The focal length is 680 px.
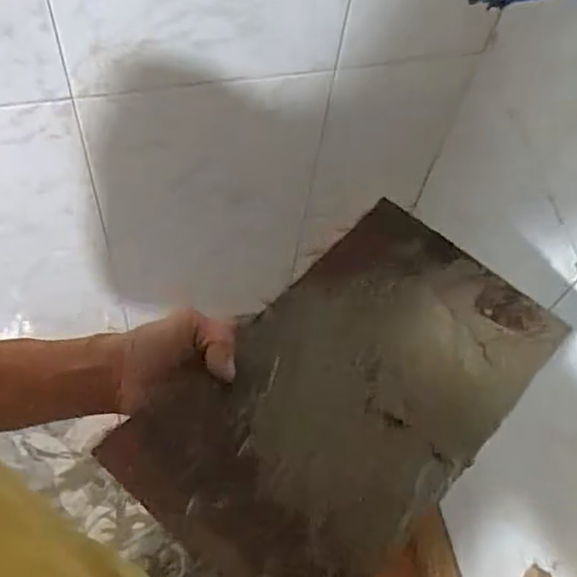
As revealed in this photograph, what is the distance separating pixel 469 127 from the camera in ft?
2.979

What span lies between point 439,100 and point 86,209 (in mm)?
488

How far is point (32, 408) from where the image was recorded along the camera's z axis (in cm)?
50.4

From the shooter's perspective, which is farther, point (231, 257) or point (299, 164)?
point (231, 257)

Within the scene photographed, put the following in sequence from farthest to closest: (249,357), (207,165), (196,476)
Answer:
(207,165) → (249,357) → (196,476)

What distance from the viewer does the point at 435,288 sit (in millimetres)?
595

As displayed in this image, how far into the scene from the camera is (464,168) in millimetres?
929

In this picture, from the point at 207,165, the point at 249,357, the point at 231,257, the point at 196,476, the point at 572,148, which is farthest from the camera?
the point at 231,257

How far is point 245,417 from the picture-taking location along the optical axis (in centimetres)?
50.9

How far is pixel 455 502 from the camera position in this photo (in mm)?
1019

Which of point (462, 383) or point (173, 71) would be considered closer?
point (462, 383)

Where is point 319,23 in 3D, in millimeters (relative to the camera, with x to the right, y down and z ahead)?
(32, -287, 752)

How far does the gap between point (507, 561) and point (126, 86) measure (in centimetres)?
79.7

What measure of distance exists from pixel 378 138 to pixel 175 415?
547mm

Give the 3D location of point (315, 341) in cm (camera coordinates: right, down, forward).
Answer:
(2.1, 4.3, 54.8)

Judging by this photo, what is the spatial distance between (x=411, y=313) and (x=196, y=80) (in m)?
0.391

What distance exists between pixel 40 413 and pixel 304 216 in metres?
0.594

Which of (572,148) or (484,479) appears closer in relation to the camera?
(572,148)

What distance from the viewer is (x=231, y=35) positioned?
2.405 feet

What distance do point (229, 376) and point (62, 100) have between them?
42.5cm

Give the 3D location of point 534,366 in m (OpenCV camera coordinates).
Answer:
(0.195, 0.063, 0.561)

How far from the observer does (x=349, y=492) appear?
0.480m

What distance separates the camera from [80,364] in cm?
51.2
